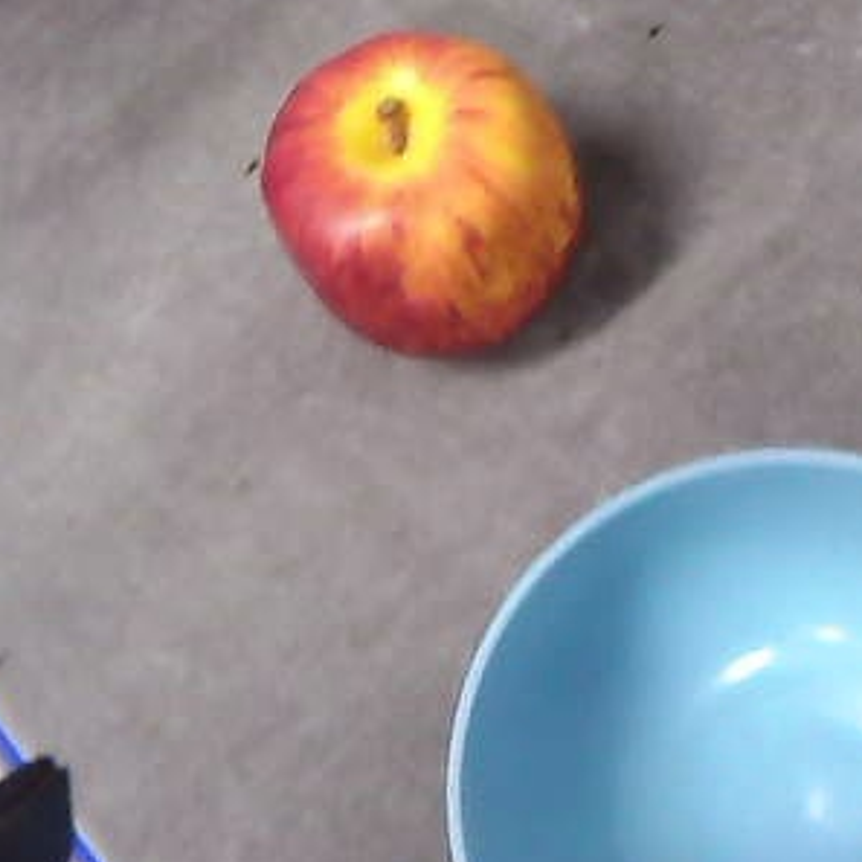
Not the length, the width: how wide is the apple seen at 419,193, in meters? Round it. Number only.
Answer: 0.07
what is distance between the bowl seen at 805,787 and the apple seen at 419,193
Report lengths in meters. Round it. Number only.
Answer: 0.16
